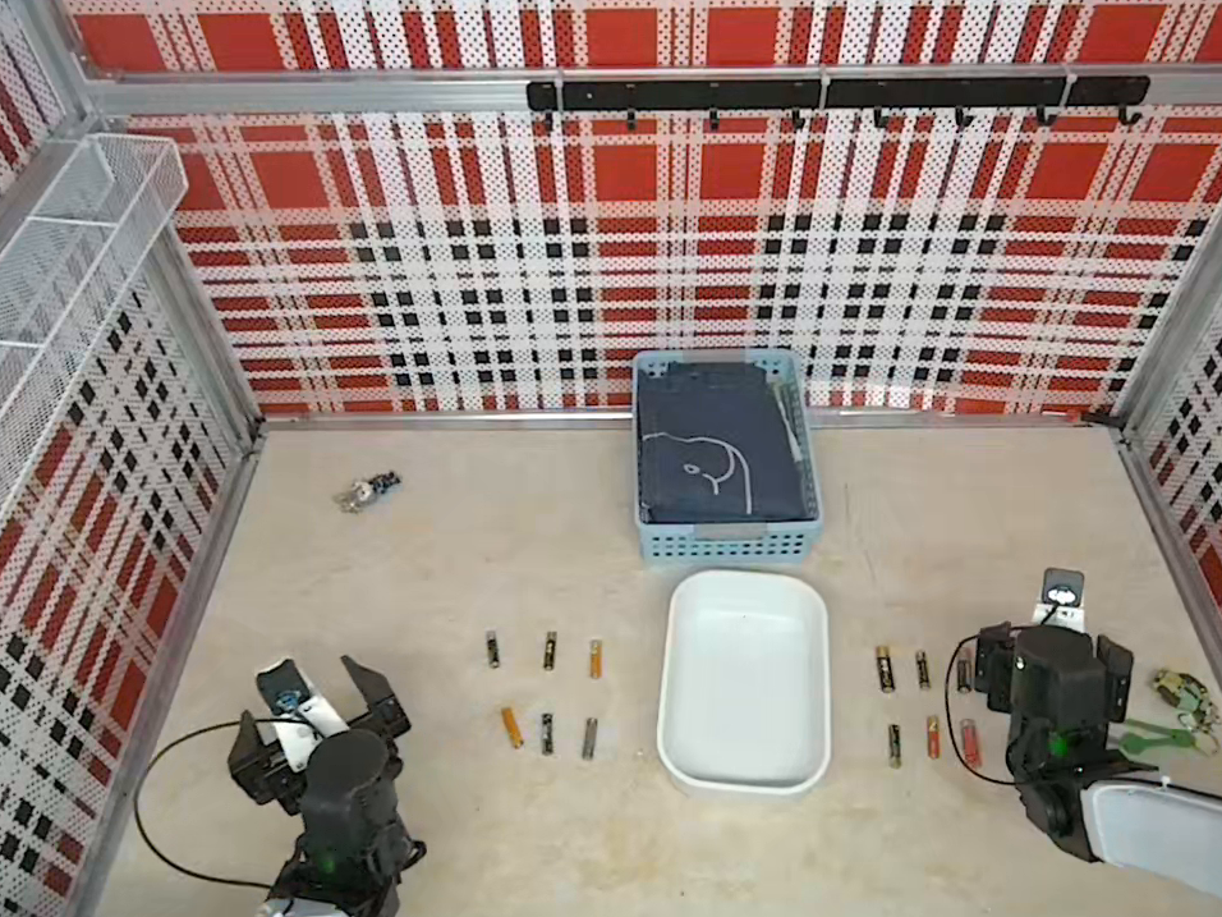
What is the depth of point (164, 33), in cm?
88.5
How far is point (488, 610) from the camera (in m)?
1.074
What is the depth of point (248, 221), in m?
1.052
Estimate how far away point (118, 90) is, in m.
0.896
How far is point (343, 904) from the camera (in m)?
0.648
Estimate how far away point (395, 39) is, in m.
0.893
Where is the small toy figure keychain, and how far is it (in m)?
(352, 499), 1.130 m
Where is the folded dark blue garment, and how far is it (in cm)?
(719, 441), 109.7 cm
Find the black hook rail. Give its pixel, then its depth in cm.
(1050, 91), 90.1 cm
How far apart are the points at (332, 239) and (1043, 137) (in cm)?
78.6
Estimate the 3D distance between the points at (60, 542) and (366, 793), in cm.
46.8
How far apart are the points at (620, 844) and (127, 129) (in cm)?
86.6
